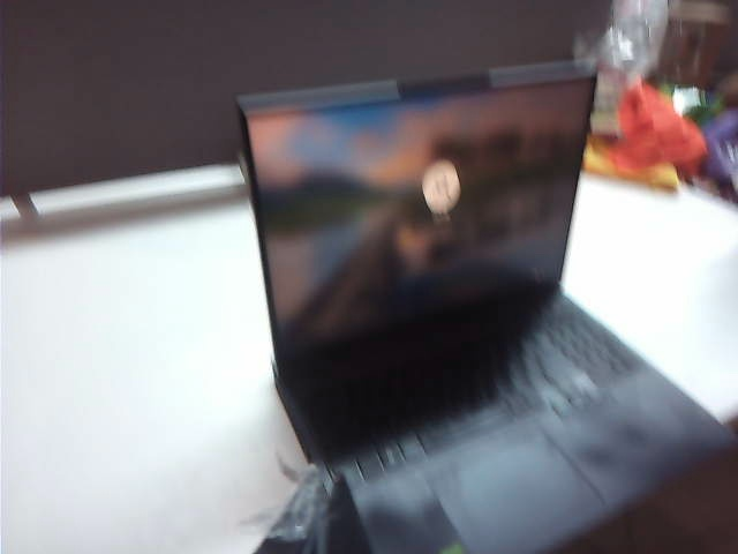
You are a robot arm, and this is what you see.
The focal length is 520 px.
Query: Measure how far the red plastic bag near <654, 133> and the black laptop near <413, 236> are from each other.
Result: 67.9 cm
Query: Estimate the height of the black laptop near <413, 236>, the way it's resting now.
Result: 26.5 cm
